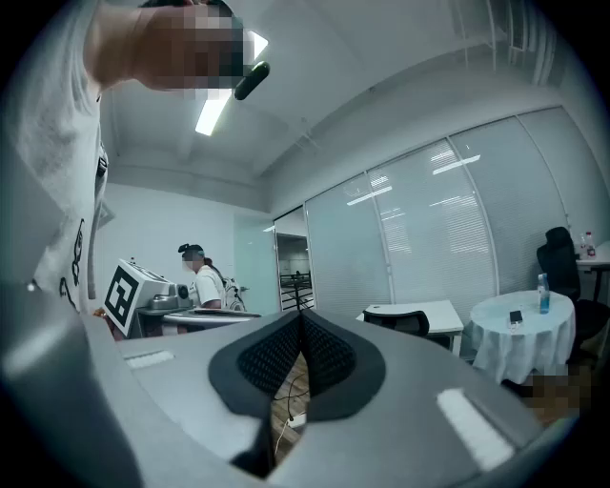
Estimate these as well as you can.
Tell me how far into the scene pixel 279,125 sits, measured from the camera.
About 2.14 meters.
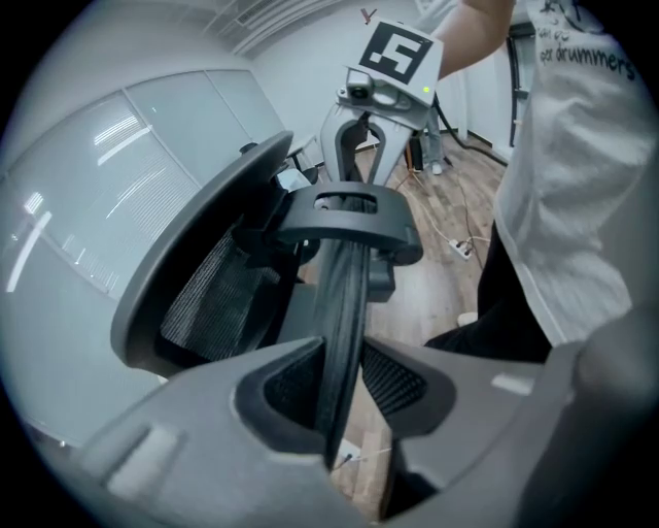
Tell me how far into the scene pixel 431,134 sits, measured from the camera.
About 1.43 meters.
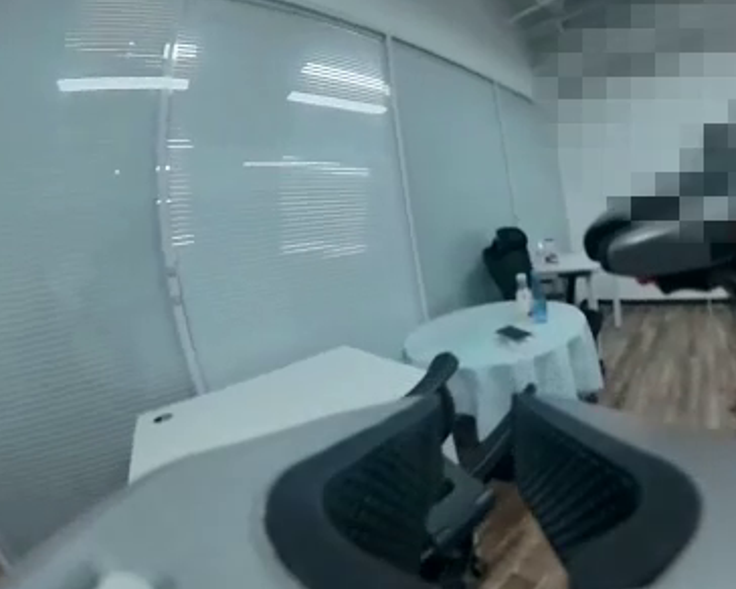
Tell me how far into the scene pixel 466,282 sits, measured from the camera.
About 2.17 meters.
